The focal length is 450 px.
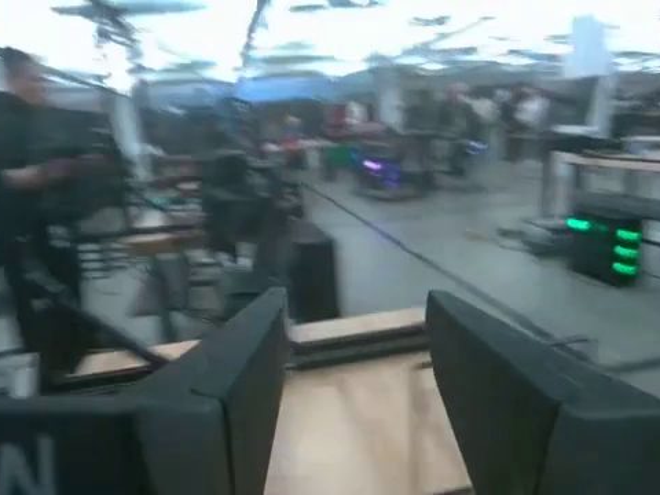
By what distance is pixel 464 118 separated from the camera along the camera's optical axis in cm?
445.9

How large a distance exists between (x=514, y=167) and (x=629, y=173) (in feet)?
4.01

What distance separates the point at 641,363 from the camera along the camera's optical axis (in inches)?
89.30

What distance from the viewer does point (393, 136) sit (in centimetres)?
453.5

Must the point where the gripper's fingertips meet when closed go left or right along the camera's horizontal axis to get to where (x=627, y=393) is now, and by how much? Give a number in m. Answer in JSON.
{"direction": "right", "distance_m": 0.036}

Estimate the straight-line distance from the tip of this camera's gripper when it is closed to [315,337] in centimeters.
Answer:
78.4

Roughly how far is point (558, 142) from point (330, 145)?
2.10 metres

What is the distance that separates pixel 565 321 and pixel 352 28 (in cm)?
312.3

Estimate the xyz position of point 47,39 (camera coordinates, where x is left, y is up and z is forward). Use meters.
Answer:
(1.869, 1.377, 2.839)

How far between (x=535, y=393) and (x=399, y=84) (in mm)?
4670

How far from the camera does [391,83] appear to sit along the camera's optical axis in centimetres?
438.0

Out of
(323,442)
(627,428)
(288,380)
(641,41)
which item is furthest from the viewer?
(641,41)

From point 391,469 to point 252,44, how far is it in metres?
4.14

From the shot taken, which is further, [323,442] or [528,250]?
[528,250]

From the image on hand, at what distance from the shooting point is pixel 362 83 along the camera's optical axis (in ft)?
14.23

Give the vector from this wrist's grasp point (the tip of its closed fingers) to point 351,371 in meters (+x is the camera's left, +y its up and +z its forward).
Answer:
(-0.030, -0.200, 0.673)

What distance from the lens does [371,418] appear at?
25.78 inches

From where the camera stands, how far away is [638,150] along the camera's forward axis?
326.2cm

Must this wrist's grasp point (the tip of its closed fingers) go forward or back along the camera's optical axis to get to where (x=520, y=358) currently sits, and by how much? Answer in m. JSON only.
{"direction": "back", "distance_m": 0.036}

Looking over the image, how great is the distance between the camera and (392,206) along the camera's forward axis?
498.3 centimetres

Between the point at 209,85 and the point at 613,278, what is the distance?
11.545 ft

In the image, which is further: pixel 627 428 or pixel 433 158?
pixel 433 158

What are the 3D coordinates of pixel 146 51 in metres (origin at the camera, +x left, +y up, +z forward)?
(1.509, 1.608, 3.569)

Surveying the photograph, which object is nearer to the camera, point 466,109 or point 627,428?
point 627,428

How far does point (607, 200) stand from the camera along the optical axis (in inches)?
132.46

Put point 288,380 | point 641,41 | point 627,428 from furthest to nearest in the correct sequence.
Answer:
point 641,41
point 288,380
point 627,428

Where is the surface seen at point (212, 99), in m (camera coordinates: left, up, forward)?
(1.040, 1.303, 3.871)
